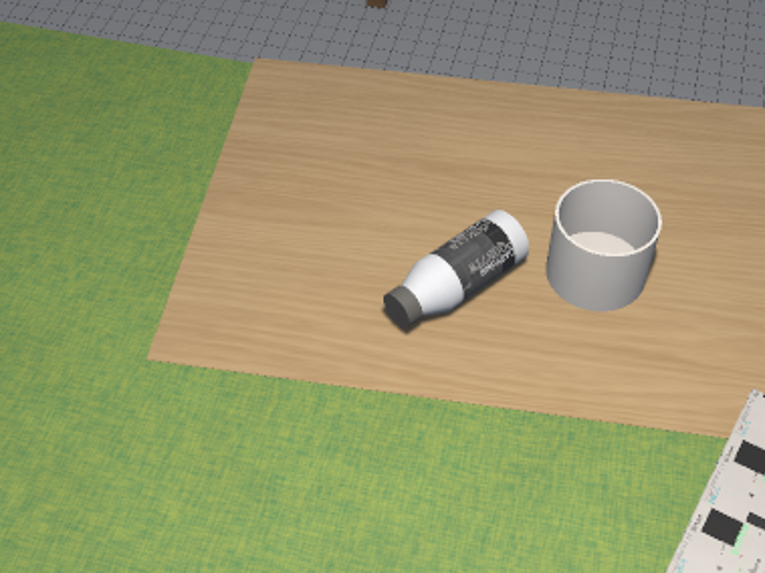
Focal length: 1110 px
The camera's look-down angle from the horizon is 51 degrees.
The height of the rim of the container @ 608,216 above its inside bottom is 58 mm.
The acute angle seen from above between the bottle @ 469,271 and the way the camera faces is 50 degrees.
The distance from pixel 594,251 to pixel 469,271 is 93 mm.
